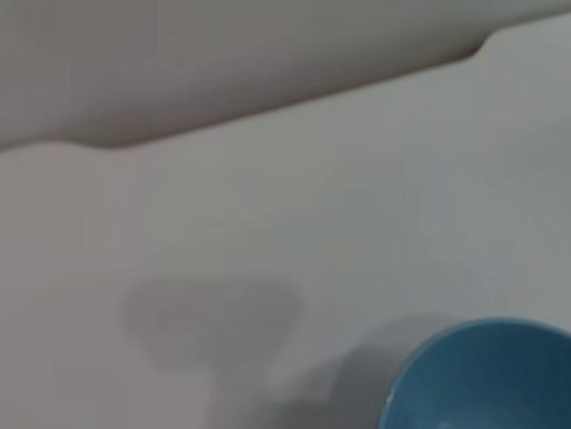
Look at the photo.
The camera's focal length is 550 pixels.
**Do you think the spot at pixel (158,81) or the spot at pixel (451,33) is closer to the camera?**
the spot at pixel (158,81)

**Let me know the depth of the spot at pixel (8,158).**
approximately 38.3 centimeters

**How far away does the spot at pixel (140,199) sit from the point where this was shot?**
approximately 37.5 centimeters

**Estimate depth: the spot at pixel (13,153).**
approximately 38.6 centimeters

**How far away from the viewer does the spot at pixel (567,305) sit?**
approximately 36.5 centimeters

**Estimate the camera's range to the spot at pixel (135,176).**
approximately 38.6 centimeters

